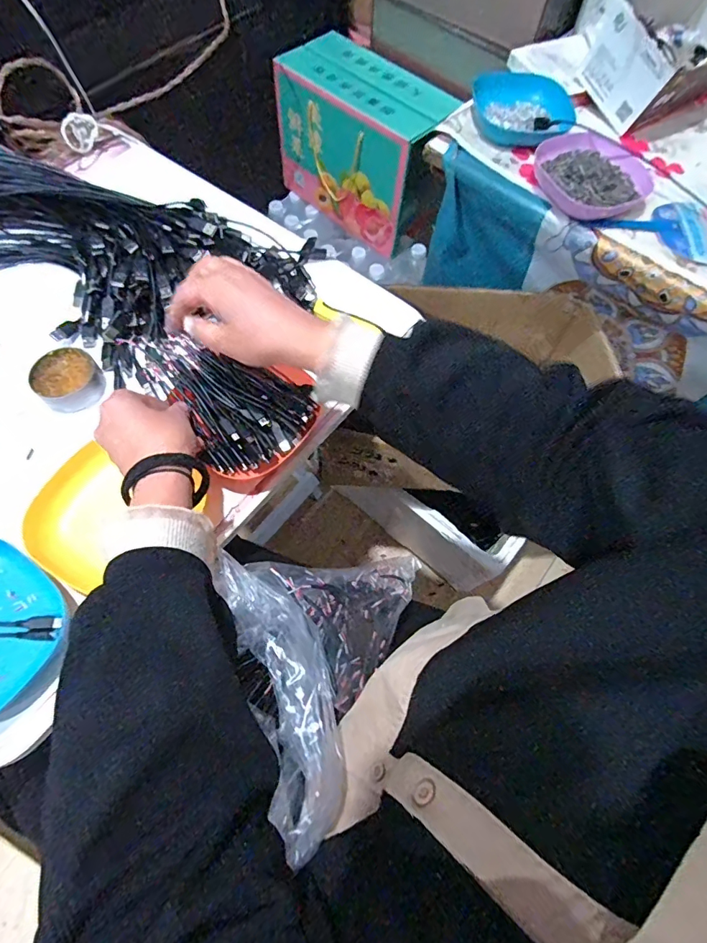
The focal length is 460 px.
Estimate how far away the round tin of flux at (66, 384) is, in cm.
47.7
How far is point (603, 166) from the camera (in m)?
0.601
